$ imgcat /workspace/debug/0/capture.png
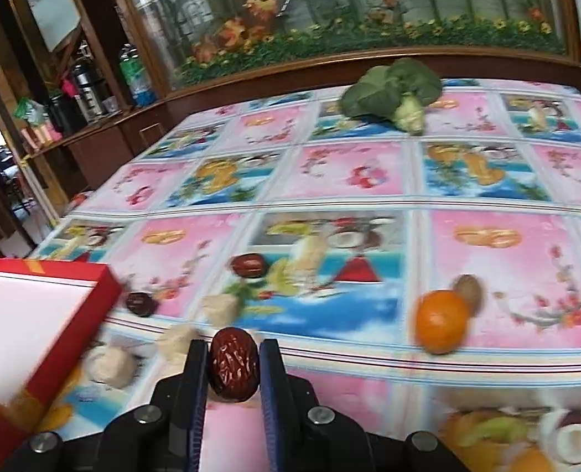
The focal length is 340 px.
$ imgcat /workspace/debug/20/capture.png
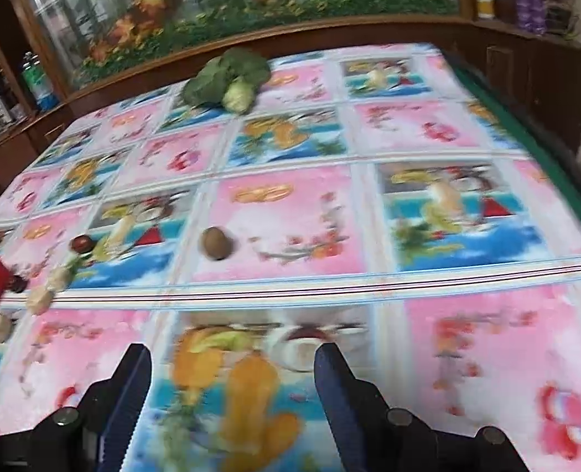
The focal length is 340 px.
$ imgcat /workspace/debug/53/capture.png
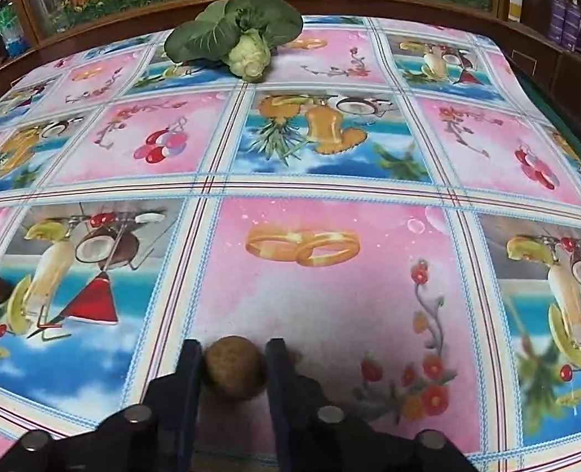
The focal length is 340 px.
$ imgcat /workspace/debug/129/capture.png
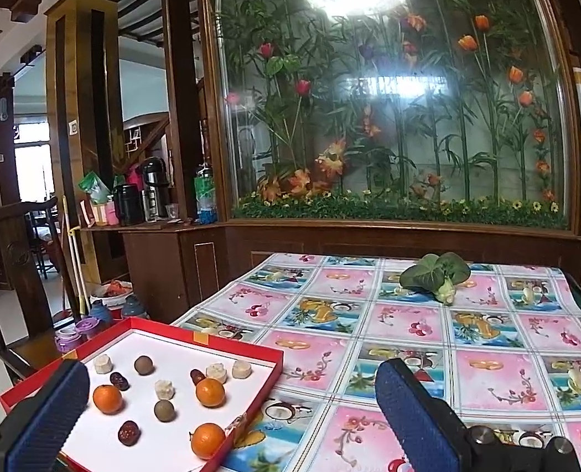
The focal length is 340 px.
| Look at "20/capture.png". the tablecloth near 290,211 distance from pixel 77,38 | 146.4 cm |
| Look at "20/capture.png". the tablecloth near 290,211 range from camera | 25.9 cm |
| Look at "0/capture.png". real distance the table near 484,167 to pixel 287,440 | 31.0 cm |
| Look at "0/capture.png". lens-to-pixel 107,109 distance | 151.0 cm |
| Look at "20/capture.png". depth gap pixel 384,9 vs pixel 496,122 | 70.4 cm |
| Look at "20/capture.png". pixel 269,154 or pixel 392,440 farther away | pixel 269,154 |
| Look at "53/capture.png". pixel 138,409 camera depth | 6.9 cm |
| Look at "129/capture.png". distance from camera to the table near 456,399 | 31.9 cm |
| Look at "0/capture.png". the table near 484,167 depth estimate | 28.6 cm |
